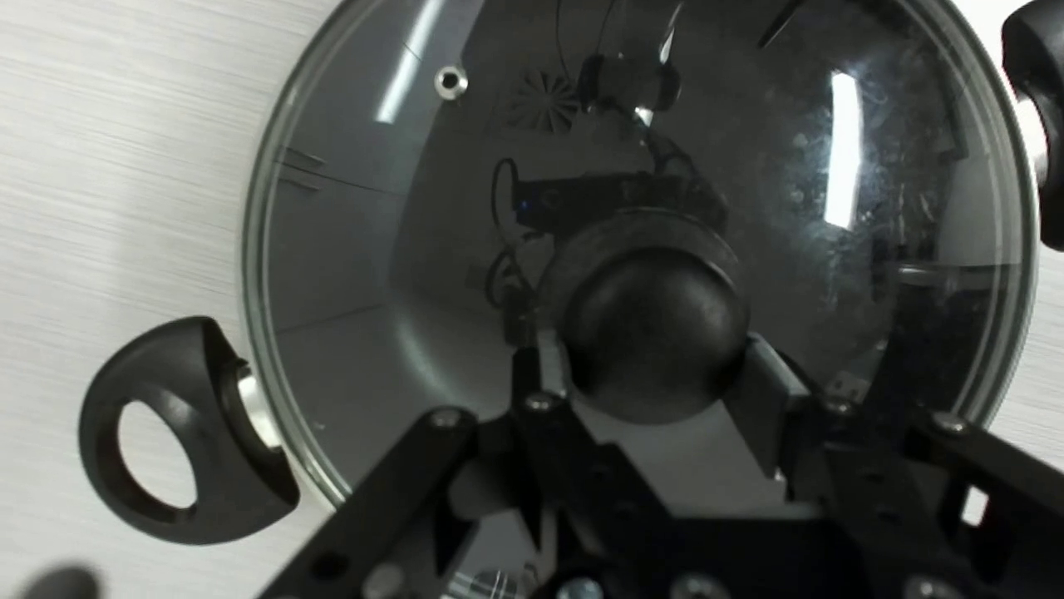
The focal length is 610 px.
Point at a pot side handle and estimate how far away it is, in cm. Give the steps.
Position in the image: (171, 371)
Edges: (133, 341), (218, 541)
Size in pixels = √((218 - 133)² + (541 - 341)²) = 217 px
Real size ≈ 8.4 cm
Distance from the camera = focal length × real size / size in pixels = 610 × 8.4 / 217 = 23.6 cm
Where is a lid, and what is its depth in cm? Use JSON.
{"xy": [515, 140], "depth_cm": 20.5}
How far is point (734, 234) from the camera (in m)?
0.21
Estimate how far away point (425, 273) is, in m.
0.22
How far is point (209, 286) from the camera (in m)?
0.31
